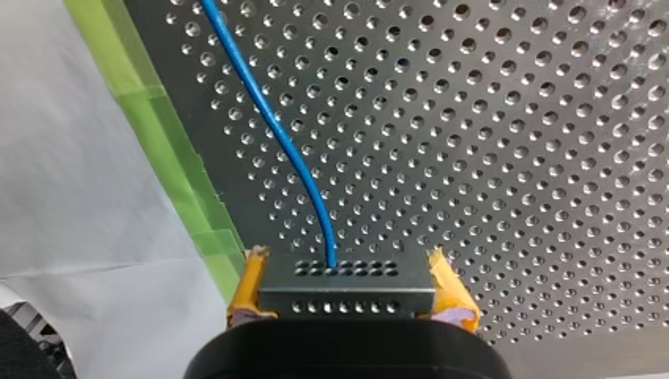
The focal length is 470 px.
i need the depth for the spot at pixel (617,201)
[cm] I'd estimate 33.2 centimetres.
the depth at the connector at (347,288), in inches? The camera is 4.3 inches from the connector at (347,288).
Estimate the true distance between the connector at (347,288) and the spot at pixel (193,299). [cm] It's about 38.7 centimetres.
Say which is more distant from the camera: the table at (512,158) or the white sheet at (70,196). The white sheet lies farther out.
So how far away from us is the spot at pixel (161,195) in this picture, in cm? 38.9 centimetres from the camera.
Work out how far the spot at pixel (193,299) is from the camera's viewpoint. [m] Close to 0.461 metres.
